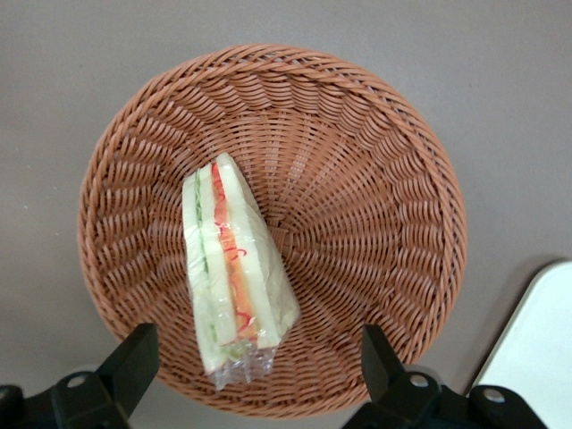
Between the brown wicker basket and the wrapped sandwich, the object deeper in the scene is the brown wicker basket.
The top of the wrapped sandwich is 0.13 metres above the table.
